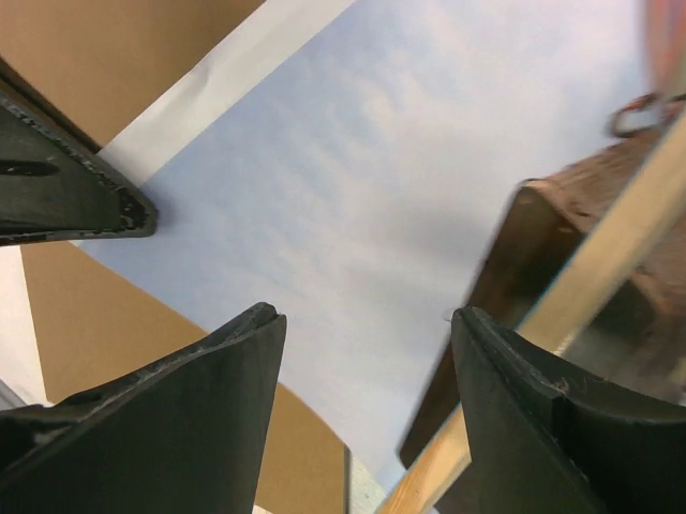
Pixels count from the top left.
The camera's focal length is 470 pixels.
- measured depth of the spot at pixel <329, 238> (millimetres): 227
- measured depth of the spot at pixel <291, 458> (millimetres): 275
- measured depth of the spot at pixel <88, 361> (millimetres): 369
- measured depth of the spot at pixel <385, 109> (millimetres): 198
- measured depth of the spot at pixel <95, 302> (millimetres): 343
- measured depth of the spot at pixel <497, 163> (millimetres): 178
